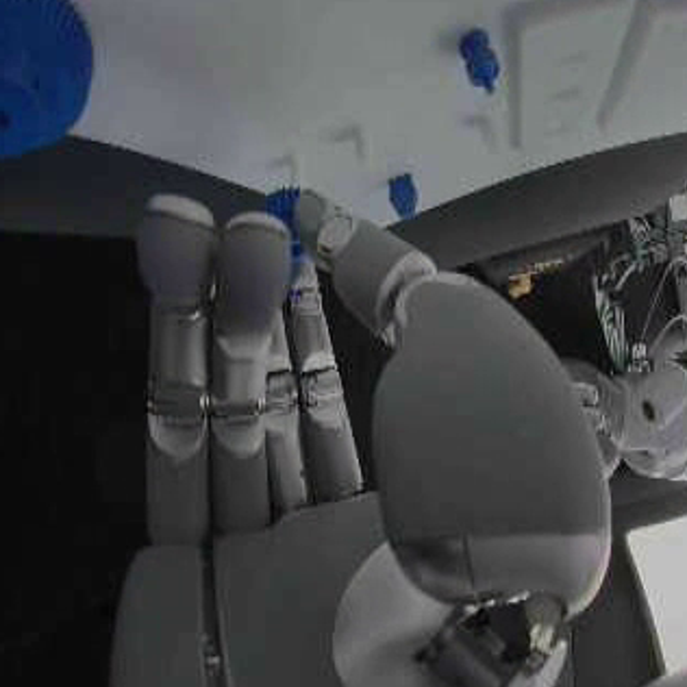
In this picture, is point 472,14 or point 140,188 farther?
point 140,188

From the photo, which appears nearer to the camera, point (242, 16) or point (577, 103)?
point (242, 16)

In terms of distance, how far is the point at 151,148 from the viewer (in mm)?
113

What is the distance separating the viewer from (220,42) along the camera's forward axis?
0.08m

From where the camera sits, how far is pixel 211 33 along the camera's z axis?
0.234 feet

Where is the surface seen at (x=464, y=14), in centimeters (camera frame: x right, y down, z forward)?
(4.3, -9.8, 7.6)

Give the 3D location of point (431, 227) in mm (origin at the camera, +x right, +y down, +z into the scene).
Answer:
(110, -117, 345)

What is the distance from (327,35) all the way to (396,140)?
80 mm

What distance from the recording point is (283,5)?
0.225 feet

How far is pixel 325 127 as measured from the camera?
0.13 metres

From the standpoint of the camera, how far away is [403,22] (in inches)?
3.17

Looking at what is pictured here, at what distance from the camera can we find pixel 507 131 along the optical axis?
15.0 centimetres

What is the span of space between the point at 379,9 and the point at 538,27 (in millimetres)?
63

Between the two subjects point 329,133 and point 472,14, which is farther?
point 329,133

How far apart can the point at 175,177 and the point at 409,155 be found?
0.15 metres

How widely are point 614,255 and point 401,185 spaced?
4.536ft

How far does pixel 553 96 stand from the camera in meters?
0.11
